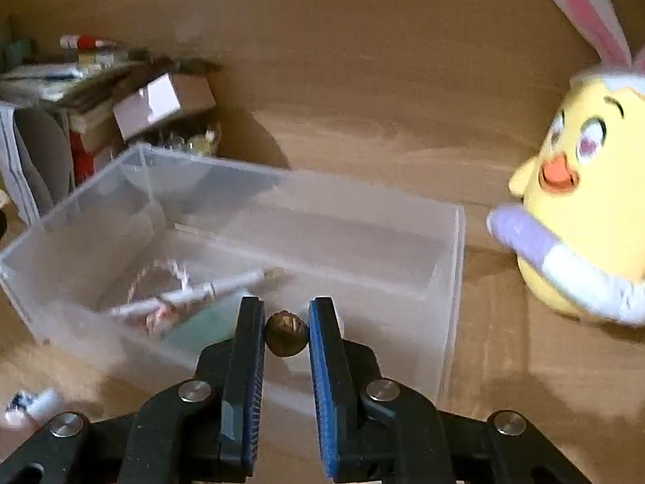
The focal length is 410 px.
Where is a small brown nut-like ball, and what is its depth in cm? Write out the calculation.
Location: (286, 333)
Edges: (287, 310), (287, 357)
Size in pixels = 357 - 310 = 47 px
True size ≈ 1.5 cm
Depth = focal length * true size / size in pixels = 410 * 1.5 / 47 = 13.1 cm
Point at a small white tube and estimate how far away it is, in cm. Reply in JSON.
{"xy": [38, 405], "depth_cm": 19.2}
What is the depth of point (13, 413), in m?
0.180
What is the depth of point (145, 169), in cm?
33.1
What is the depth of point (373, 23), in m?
0.317
